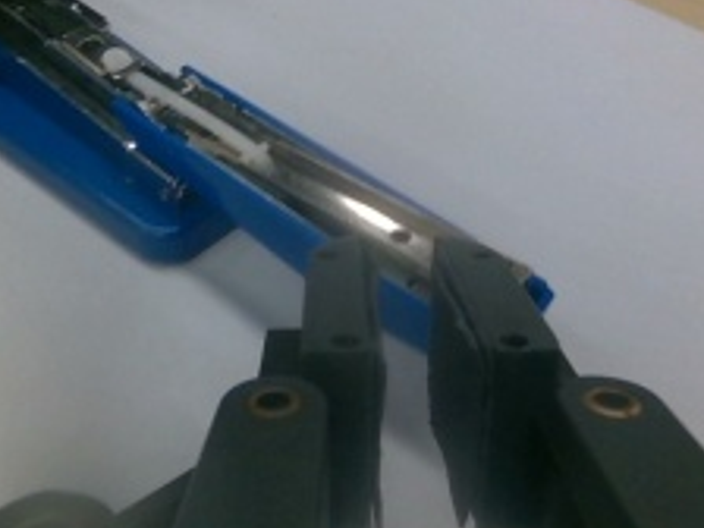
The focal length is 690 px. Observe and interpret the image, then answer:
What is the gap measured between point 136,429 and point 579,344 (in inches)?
4.34

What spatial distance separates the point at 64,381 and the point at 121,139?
0.064 metres

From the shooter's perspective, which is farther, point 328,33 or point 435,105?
point 328,33

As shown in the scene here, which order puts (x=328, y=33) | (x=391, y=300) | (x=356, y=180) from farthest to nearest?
(x=328, y=33), (x=356, y=180), (x=391, y=300)

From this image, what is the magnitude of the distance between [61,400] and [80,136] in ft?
0.253

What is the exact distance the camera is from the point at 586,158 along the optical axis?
0.756ft

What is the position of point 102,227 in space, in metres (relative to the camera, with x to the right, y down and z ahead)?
(-0.067, -0.010, 0.181)

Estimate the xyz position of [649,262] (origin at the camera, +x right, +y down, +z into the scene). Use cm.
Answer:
(8.7, -0.1, 20.1)

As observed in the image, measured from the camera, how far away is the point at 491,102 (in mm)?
246

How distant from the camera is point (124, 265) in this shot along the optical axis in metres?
0.174

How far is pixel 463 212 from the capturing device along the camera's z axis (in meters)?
0.205

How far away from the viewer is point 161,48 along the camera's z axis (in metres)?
0.241

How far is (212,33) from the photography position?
0.252 metres

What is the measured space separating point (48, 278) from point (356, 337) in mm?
120

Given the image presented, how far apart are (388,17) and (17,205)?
0.164 m

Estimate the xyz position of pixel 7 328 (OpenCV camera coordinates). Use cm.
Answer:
(-8.0, 1.5, 15.8)

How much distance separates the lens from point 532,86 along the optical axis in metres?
0.256

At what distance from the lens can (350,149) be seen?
0.218 metres

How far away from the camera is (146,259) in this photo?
0.177 metres

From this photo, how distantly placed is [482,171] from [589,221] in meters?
0.036

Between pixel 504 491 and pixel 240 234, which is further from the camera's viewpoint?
pixel 240 234

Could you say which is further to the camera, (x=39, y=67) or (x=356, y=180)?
(x=39, y=67)

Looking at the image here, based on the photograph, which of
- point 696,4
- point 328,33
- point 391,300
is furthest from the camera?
point 696,4
